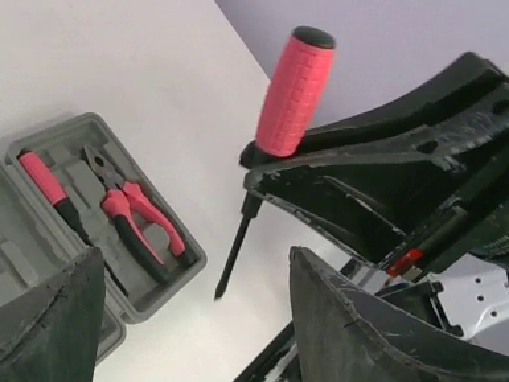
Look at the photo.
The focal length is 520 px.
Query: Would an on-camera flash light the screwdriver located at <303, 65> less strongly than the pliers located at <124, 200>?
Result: no
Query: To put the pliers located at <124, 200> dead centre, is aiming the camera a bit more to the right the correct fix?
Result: no
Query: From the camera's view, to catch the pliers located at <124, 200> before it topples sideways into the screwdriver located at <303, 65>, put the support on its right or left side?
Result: right
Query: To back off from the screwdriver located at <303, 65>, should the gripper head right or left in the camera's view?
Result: left
